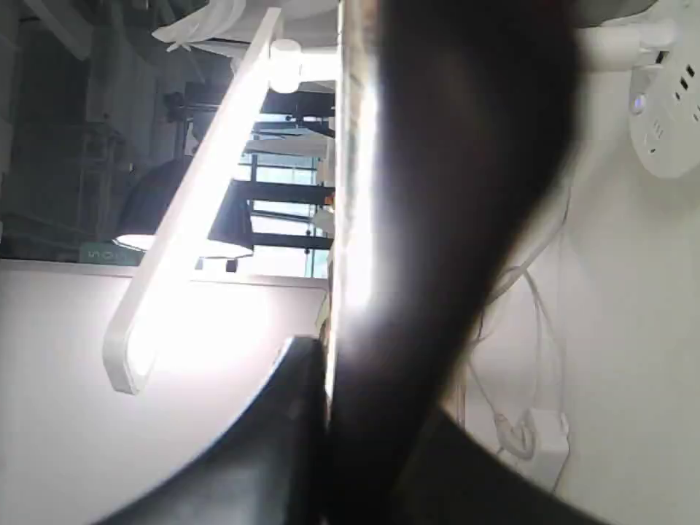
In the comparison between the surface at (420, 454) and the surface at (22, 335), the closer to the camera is the surface at (420, 454).
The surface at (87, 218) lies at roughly 4.70 m from the camera.
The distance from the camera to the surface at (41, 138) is 4.24 m.
